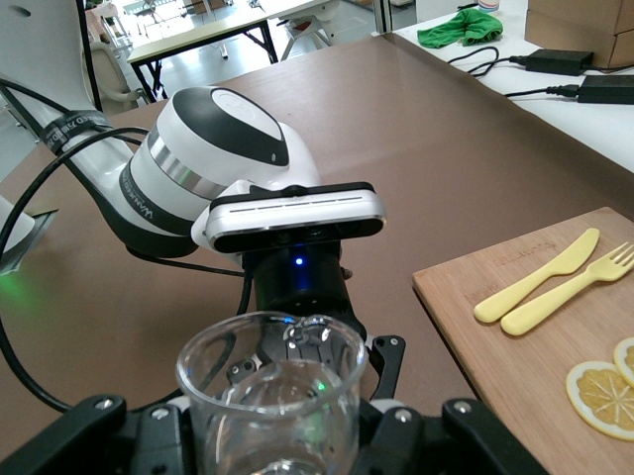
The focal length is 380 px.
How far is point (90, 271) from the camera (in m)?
0.599
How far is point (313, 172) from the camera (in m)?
0.371
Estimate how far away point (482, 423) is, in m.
0.098
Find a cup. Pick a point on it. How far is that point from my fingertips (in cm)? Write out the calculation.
Where the fingertips would meet: pixel (294, 378), depth ≈ 16.4 cm
Cup: pixel (269, 378), depth ≈ 14.7 cm
Ahead = object depth − fingertip depth = 14.7 − 16.4 = -1.7 cm
Right of the fingertips ≈ -0.8 cm
Down from the fingertips ≈ -0.6 cm
Total distance = √(ahead² + right² + down²) = √((-1.7)² + (-0.8)² + (-0.6)²) = 2.0 cm
